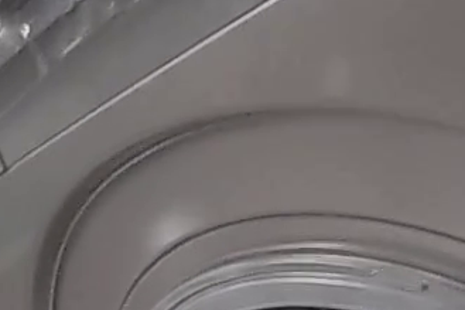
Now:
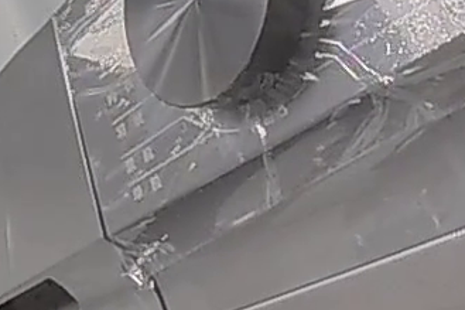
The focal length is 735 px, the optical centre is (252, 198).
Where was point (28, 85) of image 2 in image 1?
out of view
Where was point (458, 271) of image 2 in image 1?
[152, 103]
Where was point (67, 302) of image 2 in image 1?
out of view
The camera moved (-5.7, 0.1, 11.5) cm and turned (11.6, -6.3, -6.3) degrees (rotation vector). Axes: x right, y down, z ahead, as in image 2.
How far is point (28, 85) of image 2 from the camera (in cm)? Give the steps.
Match in image 1: out of view, so can't triangulate
Depth ≈ 27.4 cm
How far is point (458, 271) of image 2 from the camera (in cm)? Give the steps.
Match in image 1: (152, 103)
Lens distortion: too large to triangulate
Depth ≈ 17.7 cm
